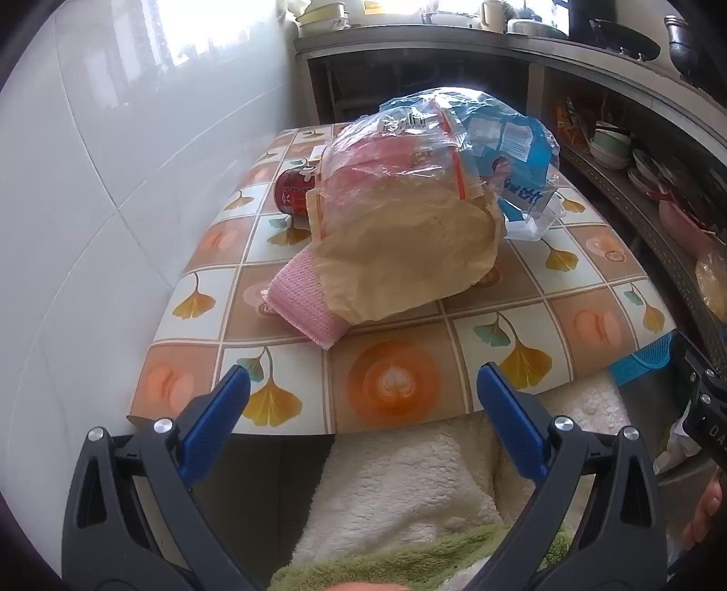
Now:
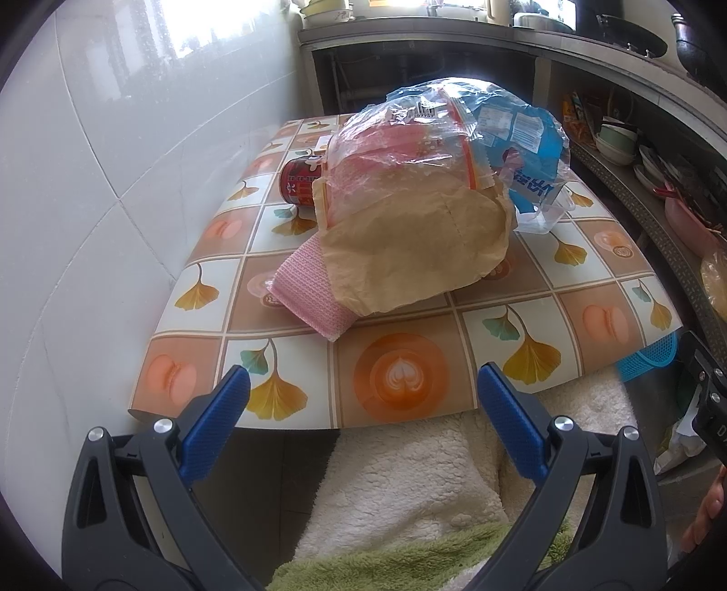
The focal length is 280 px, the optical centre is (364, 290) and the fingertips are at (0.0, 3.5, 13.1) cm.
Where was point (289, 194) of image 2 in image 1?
[283, 204]
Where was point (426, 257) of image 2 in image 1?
[416, 267]
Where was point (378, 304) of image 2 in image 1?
[370, 313]
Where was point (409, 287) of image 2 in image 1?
[400, 296]
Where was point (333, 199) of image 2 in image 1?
[326, 210]
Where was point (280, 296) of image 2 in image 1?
[275, 305]
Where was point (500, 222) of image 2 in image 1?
[490, 231]
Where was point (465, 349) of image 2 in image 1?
[457, 356]
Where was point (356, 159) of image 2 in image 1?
[348, 171]
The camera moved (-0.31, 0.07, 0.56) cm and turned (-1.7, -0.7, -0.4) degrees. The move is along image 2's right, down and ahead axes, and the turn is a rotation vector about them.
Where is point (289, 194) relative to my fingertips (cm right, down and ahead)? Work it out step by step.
Match in image 1: (283, 204)
Lens distortion: small
Corrected for the turn = (283, 204) rotated by (1.7, 0.7, 0.4) degrees = (287, 195)
Disparity in x = 287 - 289 = -2 px, too small to triangulate
Estimated depth ≈ 31.6 cm
Right of the camera ≈ -9.1 cm
Down from the camera ≈ -11.7 cm
From the fingertips = (right, down, depth) - fingertips = (-9.1, -11.7, 31.6) - (0.0, 3.5, 13.1) = (-9.1, -15.2, 18.5) cm
Would closing now pinch that exact spot? no
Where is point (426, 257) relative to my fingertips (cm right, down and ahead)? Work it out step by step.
Match in image 1: (416, 267)
Lens distortion: small
Corrected for the turn = (416, 267) rotated by (1.7, 0.7, 0.4) degrees = (420, 259)
Disparity in x = 420 - 426 = -6 px, too small to triangulate
Estimated depth ≈ 19.9 cm
Right of the camera = (x - centre x) × depth / focal length = (426 - 364) × 19.9 / 280 = 4.4 cm
Down from the camera = (y - centre y) × depth / focal length = (257 - 290) × 19.9 / 280 = -2.3 cm
From the fingertips = (right, down, depth) - fingertips = (4.4, -2.3, 19.9) - (0.0, 3.5, 13.1) = (4.4, -5.8, 6.8) cm
Would closing now pinch that exact spot? no
